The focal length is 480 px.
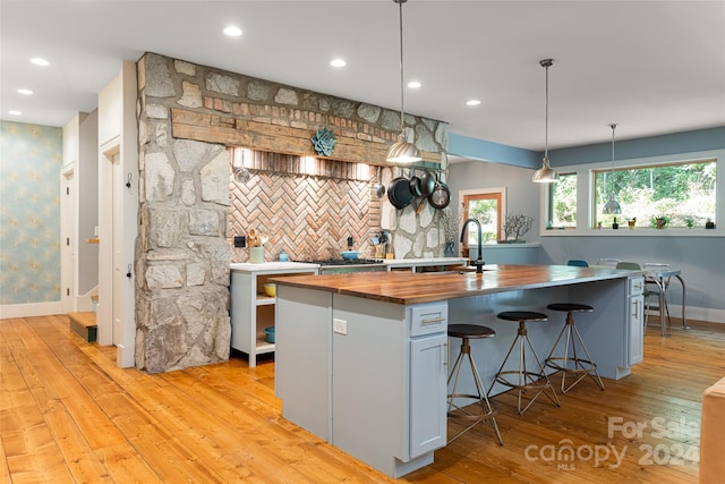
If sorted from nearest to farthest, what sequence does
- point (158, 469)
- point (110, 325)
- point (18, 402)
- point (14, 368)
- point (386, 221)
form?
point (158, 469)
point (18, 402)
point (14, 368)
point (110, 325)
point (386, 221)

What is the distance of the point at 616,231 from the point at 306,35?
597 cm

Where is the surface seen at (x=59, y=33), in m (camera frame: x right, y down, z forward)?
(-2.24, -1.54, 3.52)

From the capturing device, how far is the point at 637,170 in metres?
7.32

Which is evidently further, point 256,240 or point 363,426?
point 256,240

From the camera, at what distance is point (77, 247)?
5.89m

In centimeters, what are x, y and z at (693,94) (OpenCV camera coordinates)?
(346, -154, 497)

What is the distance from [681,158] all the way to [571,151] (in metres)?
1.64

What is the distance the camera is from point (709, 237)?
6520mm

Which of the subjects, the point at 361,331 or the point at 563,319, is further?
the point at 563,319

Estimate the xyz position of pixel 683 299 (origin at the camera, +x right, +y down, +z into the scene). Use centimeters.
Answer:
(399, 72, 593)

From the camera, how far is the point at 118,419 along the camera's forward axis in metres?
2.92

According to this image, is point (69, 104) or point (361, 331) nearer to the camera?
point (361, 331)

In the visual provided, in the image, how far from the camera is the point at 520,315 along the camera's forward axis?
3.10 metres

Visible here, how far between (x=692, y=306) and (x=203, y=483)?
698cm

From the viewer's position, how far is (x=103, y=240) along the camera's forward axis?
4.73 m

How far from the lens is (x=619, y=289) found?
12.5 ft

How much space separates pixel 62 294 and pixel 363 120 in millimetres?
4789

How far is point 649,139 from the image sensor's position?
7070 mm

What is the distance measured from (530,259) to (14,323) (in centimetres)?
771

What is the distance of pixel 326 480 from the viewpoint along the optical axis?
221 centimetres

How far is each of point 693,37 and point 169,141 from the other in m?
4.18

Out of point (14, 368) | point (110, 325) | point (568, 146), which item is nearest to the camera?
point (14, 368)
